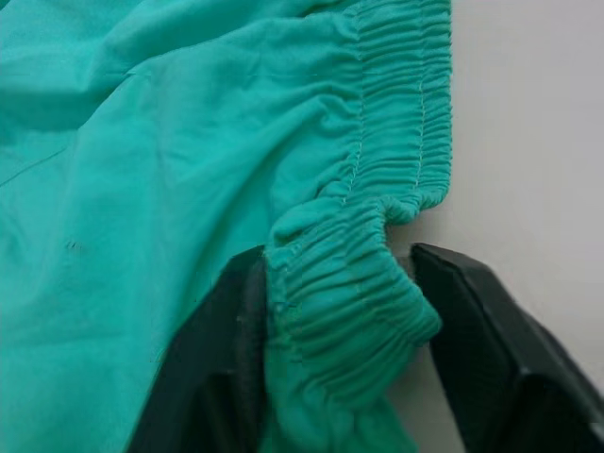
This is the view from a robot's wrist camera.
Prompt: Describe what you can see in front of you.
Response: A teal green piece of fabric with a gathered, stitched elastic band lies on a plain pale surface. Two dark gripper fingers reach in from the bottom of the view, on either side of a bunched-up part of the band.

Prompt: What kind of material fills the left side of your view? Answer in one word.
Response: Fabric

Prompt: I'm trying to tell which is farther from the camera, the point at column 107, row 130 or the point at column 513, row 341. Return JSON.
Response: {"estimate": "point at column 107, row 130"}

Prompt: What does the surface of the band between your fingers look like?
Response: It is gathered into many small, close ridges and puckers.

Prompt: Tell me if the elastic waistband seen at column 350, row 301 is beyond 2 inches from the camera. Return JSON.
Response: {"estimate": true}

Prompt: Which is the more faraway one, the point at column 430, row 185 or the point at column 131, row 75? Return JSON.
Response: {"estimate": "point at column 131, row 75"}

